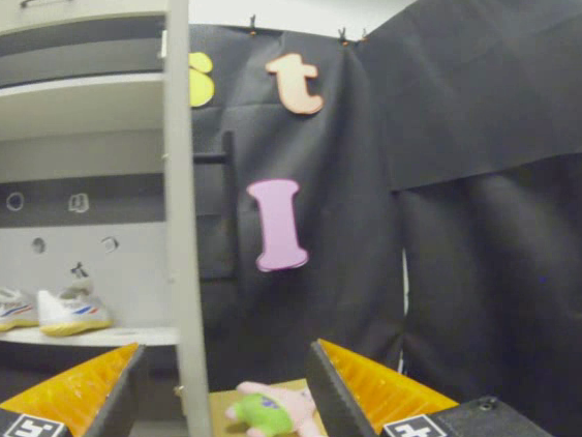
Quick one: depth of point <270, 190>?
The camera is 83.9 centimeters from point <270, 190>.
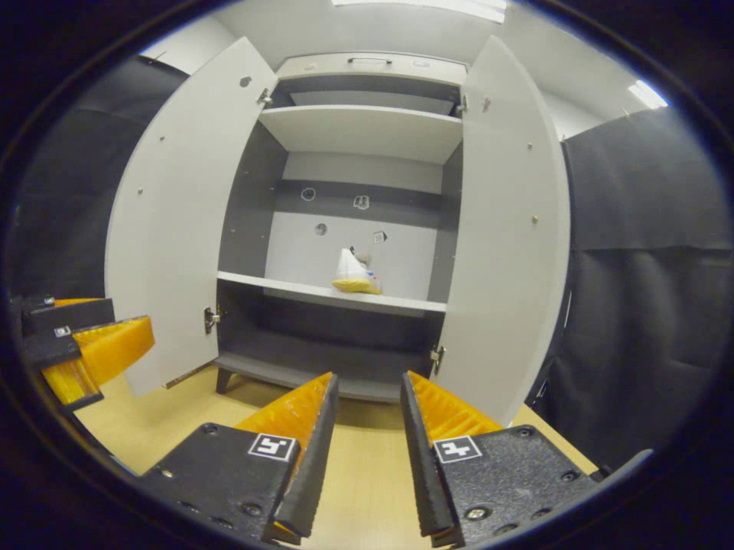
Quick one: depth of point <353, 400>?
The camera is 49.4 centimeters from point <353, 400>.
